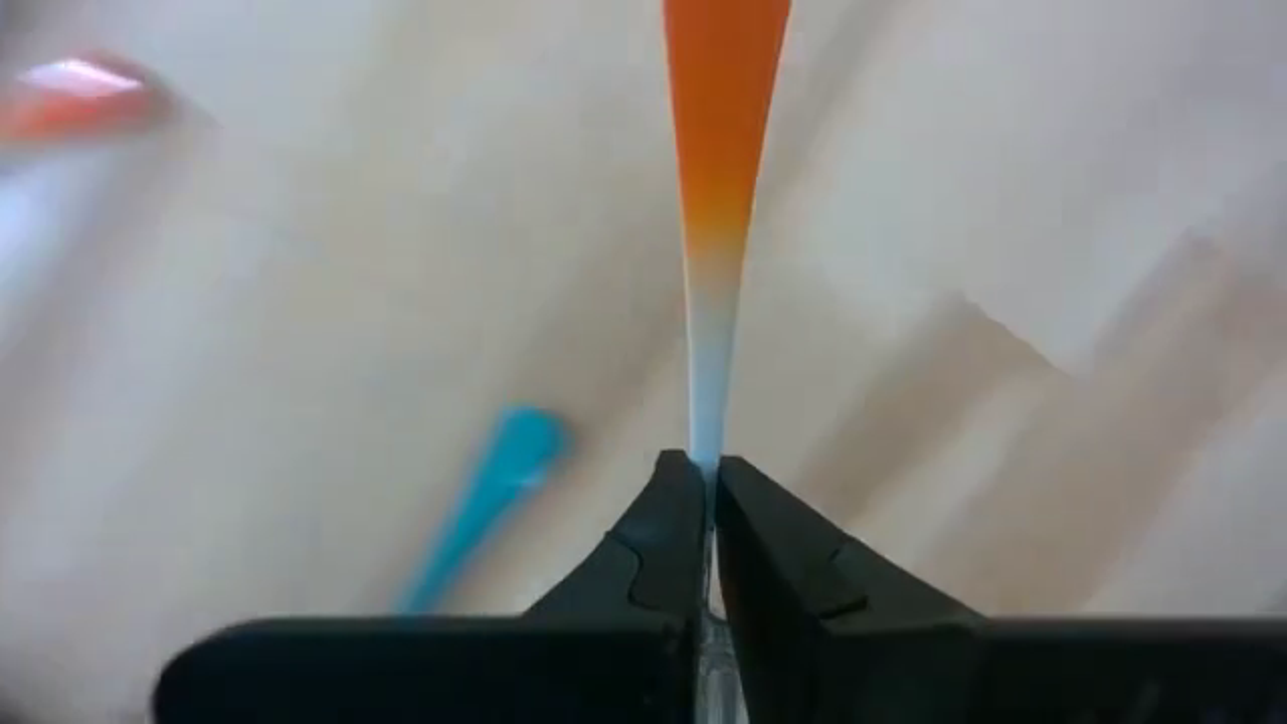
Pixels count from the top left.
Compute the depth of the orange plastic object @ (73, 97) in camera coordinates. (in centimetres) 18.6
